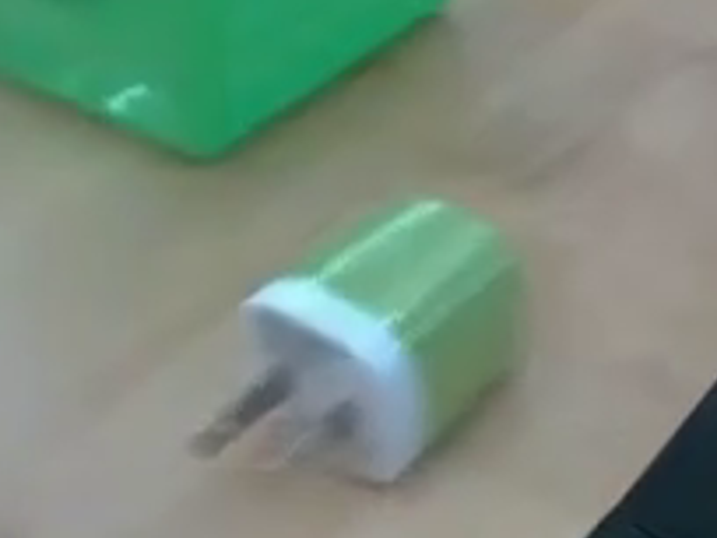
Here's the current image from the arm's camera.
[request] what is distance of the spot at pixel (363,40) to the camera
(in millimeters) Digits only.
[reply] 266
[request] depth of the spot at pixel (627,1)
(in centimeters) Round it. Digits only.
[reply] 29
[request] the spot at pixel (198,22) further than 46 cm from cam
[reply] no
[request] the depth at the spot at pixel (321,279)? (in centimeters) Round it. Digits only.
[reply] 18
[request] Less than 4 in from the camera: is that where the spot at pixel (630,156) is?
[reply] no
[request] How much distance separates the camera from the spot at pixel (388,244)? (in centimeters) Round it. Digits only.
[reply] 18
